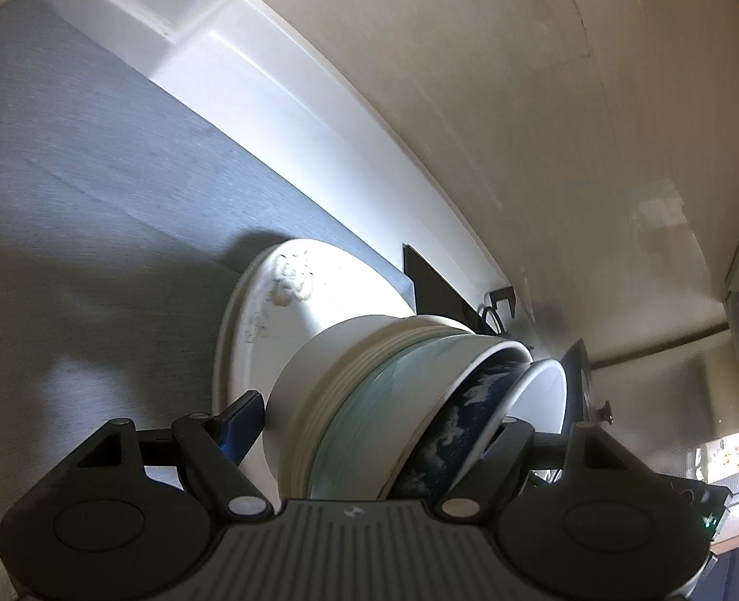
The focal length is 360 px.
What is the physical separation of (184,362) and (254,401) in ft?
0.196

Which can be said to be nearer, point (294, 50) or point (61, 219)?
point (61, 219)

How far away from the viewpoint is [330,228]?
0.287 m

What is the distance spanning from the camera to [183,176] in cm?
18.4

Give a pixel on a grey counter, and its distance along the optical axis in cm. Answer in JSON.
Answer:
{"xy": [97, 205], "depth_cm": 13.6}

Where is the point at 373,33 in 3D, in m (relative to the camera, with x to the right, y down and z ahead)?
(0.006, -0.279, 0.303)

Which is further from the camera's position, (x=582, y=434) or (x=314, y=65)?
(x=314, y=65)

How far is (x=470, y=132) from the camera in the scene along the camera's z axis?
16.13 inches

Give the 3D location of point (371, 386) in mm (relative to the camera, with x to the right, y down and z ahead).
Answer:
(1, 27, 111)

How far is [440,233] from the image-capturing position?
0.490 meters

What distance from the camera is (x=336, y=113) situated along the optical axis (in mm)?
357

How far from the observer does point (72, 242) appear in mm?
122

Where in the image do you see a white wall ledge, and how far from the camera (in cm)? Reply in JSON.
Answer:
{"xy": [279, 98], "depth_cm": 28.2}

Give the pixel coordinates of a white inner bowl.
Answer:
[542, 391]

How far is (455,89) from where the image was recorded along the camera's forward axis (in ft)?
1.175

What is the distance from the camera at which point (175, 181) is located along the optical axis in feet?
0.585

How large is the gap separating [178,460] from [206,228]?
5.70 inches

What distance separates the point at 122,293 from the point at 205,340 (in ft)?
0.165

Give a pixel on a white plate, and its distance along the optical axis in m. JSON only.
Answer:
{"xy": [268, 303], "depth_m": 0.205}

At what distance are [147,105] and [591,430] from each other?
10.46 inches

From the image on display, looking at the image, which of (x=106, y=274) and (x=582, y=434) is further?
(x=106, y=274)
